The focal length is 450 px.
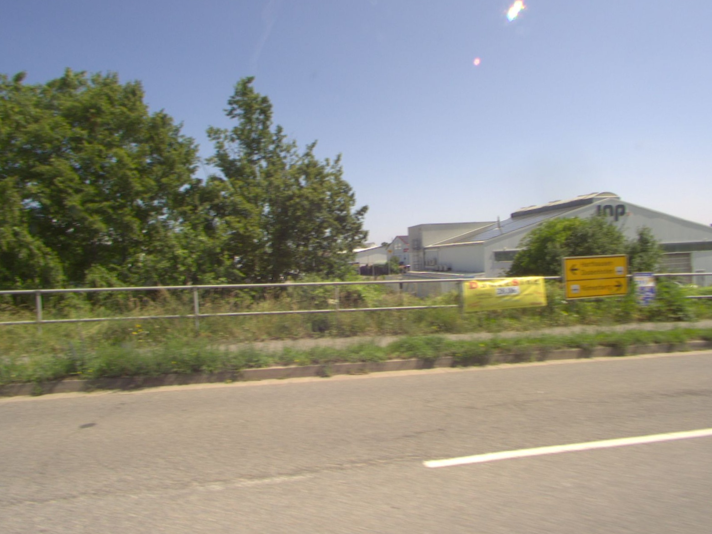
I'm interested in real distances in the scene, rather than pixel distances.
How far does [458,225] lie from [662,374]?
59889 mm

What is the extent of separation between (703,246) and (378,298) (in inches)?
2230

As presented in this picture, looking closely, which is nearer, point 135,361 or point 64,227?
point 135,361

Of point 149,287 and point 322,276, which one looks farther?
point 322,276

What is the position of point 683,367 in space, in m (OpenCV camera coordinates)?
(5.06, 1.50, 6.92)

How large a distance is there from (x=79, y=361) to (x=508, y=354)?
21.6 ft

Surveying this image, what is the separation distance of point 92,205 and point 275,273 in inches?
196

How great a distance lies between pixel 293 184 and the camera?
11.6 metres

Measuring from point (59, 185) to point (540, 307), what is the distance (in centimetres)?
1204

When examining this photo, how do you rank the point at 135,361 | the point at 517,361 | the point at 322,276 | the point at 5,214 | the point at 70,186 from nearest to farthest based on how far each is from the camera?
the point at 135,361, the point at 517,361, the point at 5,214, the point at 70,186, the point at 322,276

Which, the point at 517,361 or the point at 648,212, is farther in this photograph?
the point at 648,212

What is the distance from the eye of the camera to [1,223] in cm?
994

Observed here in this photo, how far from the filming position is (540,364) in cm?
747

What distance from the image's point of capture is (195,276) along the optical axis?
10.9m

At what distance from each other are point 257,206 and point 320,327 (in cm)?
398

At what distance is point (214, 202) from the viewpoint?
1224cm

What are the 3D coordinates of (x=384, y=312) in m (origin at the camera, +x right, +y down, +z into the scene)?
(0.65, 1.03, 10.42)

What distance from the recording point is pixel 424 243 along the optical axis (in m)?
64.1

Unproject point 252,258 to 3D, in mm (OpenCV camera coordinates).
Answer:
(-2902, -225, 12548)

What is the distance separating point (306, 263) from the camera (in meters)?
13.3

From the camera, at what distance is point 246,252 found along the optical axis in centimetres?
1184

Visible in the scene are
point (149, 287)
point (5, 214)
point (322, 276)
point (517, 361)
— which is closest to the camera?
point (517, 361)

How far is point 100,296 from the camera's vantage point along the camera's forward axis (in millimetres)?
10879
